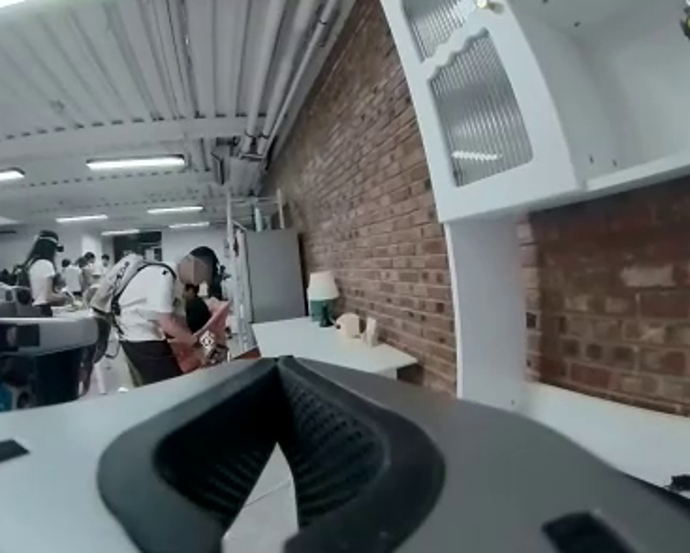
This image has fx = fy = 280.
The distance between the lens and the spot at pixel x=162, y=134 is 249cm.
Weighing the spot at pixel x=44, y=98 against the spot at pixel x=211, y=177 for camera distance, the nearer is the spot at pixel x=44, y=98.
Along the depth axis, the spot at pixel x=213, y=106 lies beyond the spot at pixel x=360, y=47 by 120cm.
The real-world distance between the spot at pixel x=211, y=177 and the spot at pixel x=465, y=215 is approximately 411cm.
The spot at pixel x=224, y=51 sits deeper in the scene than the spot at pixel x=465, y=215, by 114cm.
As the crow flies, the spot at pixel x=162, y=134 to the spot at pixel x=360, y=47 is 252cm.
